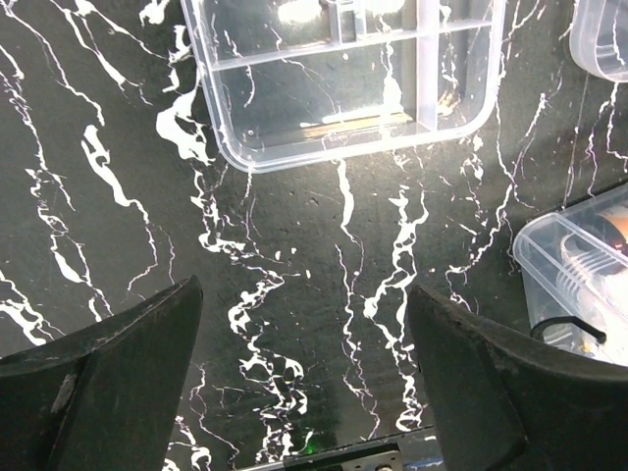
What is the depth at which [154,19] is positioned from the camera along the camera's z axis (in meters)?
0.20

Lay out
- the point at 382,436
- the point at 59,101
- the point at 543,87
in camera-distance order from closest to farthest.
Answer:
1. the point at 59,101
2. the point at 543,87
3. the point at 382,436

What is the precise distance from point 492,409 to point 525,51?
0.743 ft

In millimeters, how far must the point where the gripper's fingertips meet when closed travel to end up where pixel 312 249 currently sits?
130

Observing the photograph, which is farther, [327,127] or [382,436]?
[382,436]

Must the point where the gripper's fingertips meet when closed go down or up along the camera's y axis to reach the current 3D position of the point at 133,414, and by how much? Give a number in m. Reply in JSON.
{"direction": "down", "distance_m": 0.024}

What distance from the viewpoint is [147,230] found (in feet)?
0.84

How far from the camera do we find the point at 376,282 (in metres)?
0.30

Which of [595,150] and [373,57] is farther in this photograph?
[595,150]

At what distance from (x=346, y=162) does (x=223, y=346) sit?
0.594ft

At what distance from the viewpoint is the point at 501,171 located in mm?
265

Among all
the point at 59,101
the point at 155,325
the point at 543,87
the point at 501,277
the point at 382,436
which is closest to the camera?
the point at 155,325

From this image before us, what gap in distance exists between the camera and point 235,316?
0.993ft

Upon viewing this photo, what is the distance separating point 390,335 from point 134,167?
23.9 cm

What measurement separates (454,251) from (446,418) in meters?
0.21

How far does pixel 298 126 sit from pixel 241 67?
46 millimetres

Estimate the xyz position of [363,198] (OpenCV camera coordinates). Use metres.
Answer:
(0.039, -0.027, 0.263)

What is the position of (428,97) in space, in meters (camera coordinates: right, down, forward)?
(0.074, -0.085, 0.233)

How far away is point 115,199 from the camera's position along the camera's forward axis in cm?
24.3

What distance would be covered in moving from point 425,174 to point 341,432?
0.929ft

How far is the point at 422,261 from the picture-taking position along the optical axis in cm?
29.6

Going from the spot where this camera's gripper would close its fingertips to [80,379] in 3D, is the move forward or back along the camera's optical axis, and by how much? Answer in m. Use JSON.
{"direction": "back", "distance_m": 0.078}

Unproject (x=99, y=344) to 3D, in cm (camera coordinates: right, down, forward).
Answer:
(-4.5, 2.3, 8.3)

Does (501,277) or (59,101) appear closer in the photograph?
(59,101)

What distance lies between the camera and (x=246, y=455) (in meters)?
0.40

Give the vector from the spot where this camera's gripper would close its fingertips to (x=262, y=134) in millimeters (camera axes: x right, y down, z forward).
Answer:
(-25, -81, 84)

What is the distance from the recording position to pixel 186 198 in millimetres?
249
